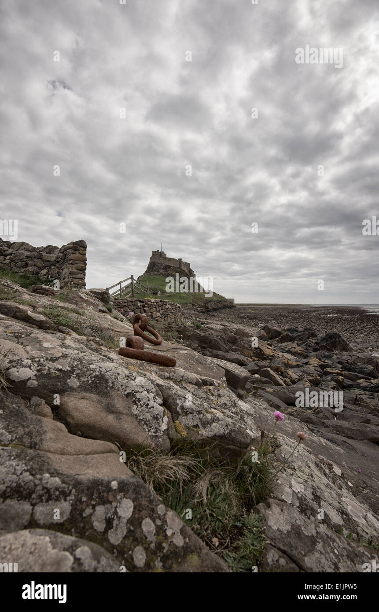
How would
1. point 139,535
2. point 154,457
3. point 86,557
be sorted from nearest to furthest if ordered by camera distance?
point 86,557 < point 139,535 < point 154,457

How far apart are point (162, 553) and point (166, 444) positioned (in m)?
0.96

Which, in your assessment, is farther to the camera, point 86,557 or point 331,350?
point 331,350

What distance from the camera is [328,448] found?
5.52 meters

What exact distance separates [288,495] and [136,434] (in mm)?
1903

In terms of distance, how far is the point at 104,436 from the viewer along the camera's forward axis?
2611 millimetres

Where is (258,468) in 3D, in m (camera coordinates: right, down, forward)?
(0.81, 1.90, 3.07)

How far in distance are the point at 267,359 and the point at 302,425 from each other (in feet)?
35.0

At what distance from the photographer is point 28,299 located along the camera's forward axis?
251 inches

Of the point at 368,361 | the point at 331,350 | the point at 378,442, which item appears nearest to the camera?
the point at 378,442

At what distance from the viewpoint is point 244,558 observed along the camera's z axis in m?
2.23

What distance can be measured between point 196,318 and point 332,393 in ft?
79.3

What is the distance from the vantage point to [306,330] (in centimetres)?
3469

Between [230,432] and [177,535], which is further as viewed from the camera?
[230,432]

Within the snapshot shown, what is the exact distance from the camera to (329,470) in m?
4.32

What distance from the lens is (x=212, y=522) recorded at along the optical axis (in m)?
2.43

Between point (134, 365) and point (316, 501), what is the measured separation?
291 centimetres

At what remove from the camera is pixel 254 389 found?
904 centimetres

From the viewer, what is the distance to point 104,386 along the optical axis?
10.00ft

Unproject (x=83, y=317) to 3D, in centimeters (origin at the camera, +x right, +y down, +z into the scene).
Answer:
(-256, 28, 632)

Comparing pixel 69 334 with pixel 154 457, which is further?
pixel 69 334

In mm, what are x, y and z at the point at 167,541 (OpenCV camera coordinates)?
(-171, 1797, 2000)

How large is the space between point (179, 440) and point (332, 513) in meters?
2.06
